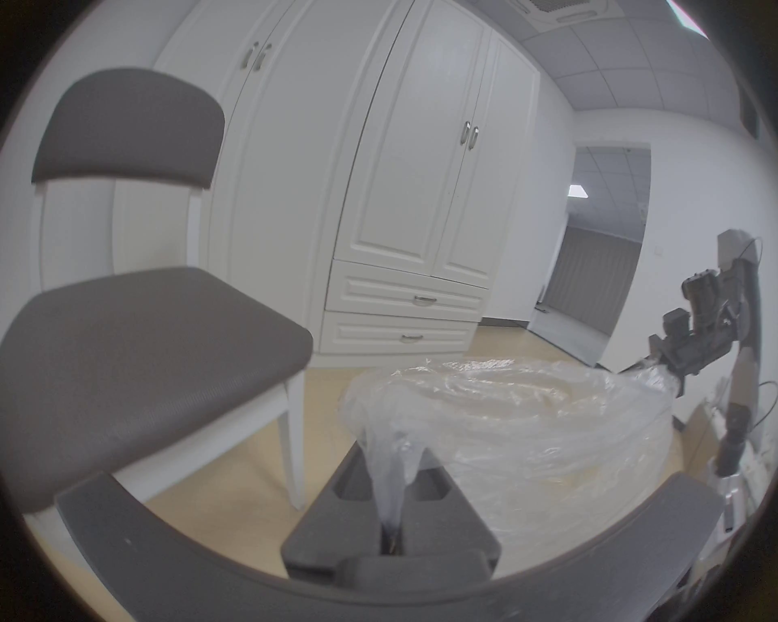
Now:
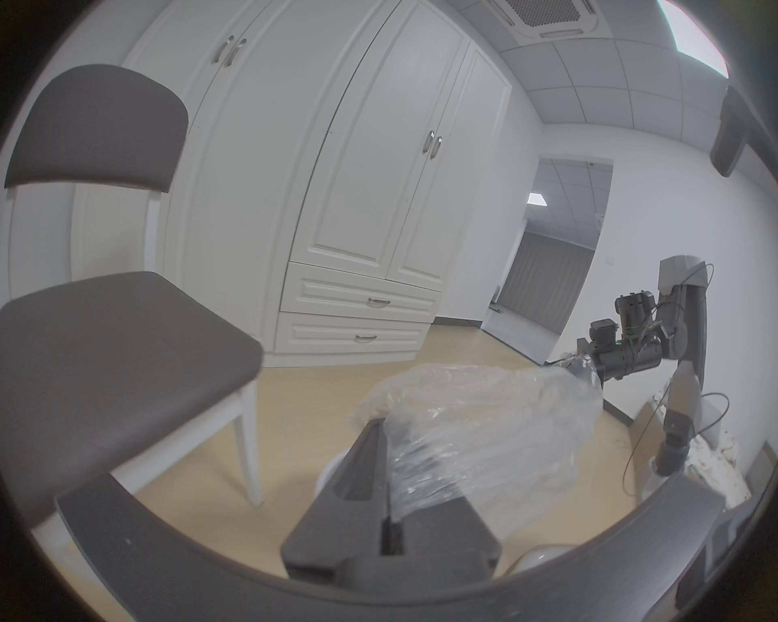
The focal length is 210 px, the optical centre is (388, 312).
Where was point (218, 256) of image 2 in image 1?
[262, 256]
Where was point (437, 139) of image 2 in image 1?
[473, 129]
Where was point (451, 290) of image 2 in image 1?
[496, 289]
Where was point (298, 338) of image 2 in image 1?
[343, 338]
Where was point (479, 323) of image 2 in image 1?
[526, 324]
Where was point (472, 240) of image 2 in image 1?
[515, 236]
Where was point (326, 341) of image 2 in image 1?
[371, 341]
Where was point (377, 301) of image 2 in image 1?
[423, 299]
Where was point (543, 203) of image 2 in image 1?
[584, 195]
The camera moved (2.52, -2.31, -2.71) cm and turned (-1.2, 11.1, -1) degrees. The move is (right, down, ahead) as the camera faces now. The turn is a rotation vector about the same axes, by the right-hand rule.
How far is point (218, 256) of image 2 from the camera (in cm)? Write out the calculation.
Same point in image 1: (262, 256)
Lens distortion: too large to triangulate
Estimated depth ≈ 51.8 cm
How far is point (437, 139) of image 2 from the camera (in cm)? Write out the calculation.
Same point in image 1: (473, 129)
Lens distortion: too large to triangulate
Estimated depth ≈ 70.0 cm
